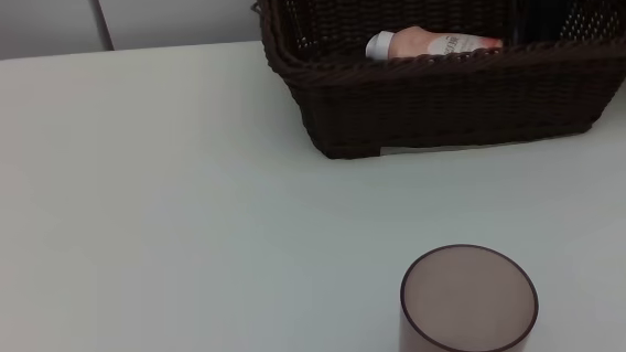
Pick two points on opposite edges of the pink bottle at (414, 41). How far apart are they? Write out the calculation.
True span ≈ 9.7 cm
Edge pixels: (367, 46), (479, 36)
Apparent span = √((479 - 367)² + (46 - 36)²) = 112 px
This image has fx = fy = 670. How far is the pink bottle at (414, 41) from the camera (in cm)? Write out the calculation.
Depth = focal length × true span / apparent span = 670 × 9.7 / 112 = 58.0 cm
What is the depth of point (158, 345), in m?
0.428
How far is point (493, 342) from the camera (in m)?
0.382
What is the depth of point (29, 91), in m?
0.597
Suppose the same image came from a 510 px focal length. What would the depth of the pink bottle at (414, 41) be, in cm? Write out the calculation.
Depth = focal length × true span / apparent span = 510 × 9.7 / 112 = 44.2 cm
